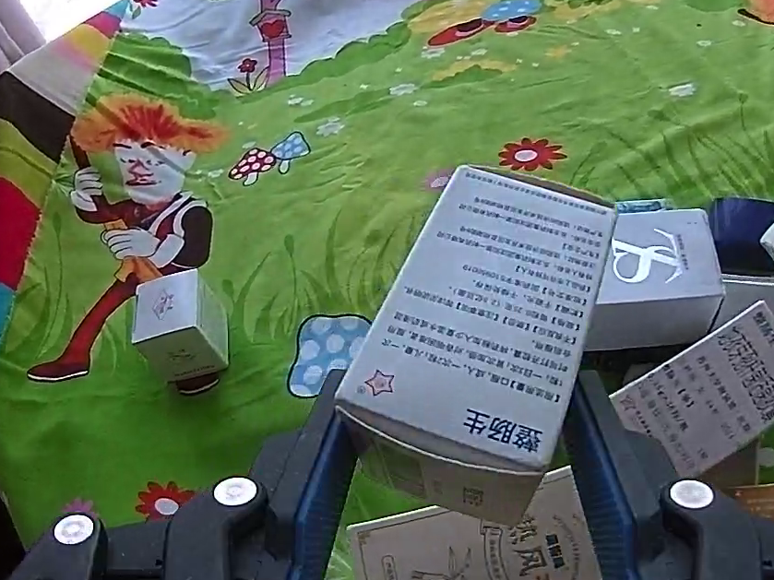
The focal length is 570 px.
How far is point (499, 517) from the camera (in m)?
0.104
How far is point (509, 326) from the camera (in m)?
0.104
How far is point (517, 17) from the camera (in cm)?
48.0
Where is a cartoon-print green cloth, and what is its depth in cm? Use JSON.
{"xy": [282, 106], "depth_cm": 44.5}
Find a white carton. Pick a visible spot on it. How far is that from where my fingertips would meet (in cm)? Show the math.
Where the fingertips would meet: pixel (458, 382), depth ~ 13.1 cm
White carton: pixel (451, 397), depth ~ 9.4 cm
Forward = object depth - fingertip depth = 9.4 - 13.1 = -3.7 cm
Right of the fingertips ~ -0.1 cm
Down from the fingertips ~ -0.7 cm
Distance = sqrt(forward**2 + right**2 + down**2) = sqrt((-3.7)**2 + (-0.1)**2 + (-0.7)**2) = 3.8 cm
